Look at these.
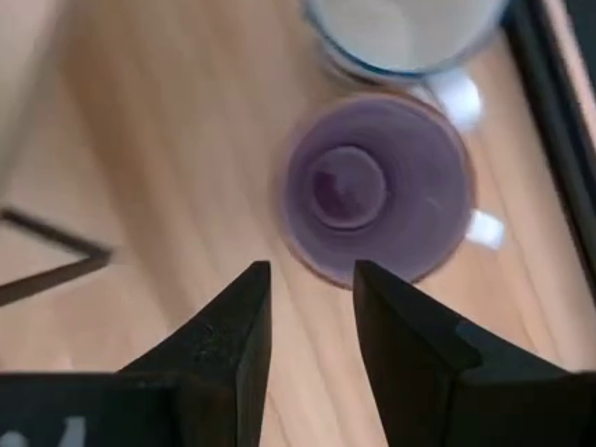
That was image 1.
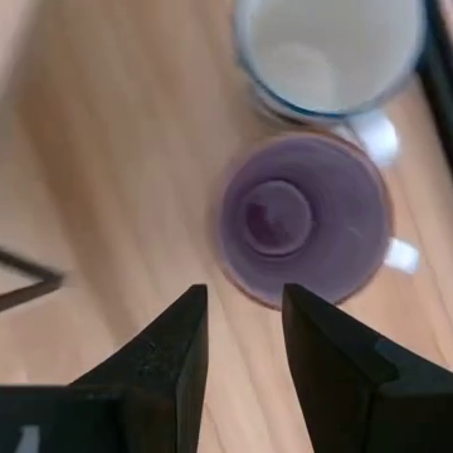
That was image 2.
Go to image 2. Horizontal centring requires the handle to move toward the left.
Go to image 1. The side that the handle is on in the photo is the right.
